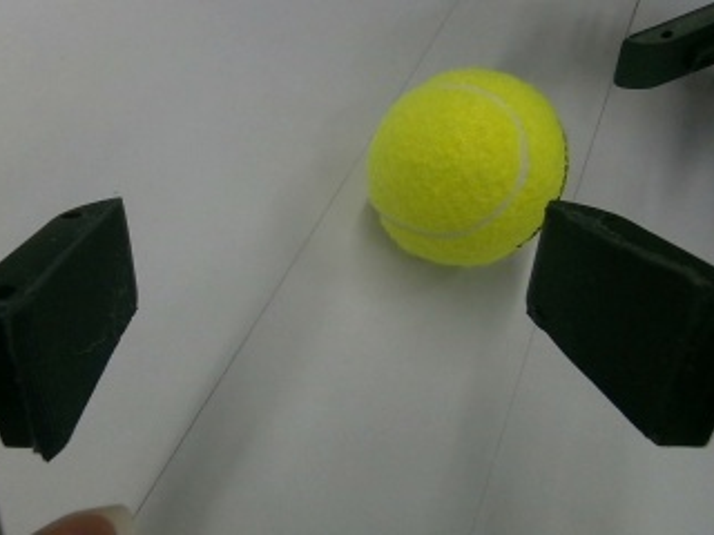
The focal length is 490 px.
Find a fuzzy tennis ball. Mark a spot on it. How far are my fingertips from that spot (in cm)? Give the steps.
Where the fingertips would meet: pixel (322, 246), depth ~ 10.8 cm
Fuzzy tennis ball: pixel (467, 159), depth ~ 14.0 cm
Forward = object depth - fingertip depth = 14.0 - 10.8 = 3.2 cm
Right of the fingertips ~ 4.4 cm
Down from the fingertips ~ -2.7 cm
Total distance = sqrt(forward**2 + right**2 + down**2) = sqrt(3.2**2 + 4.4**2 + (-2.7)**2) = 6.1 cm
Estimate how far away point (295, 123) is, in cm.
21.3
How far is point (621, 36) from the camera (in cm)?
28.1
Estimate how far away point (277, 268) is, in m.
0.18
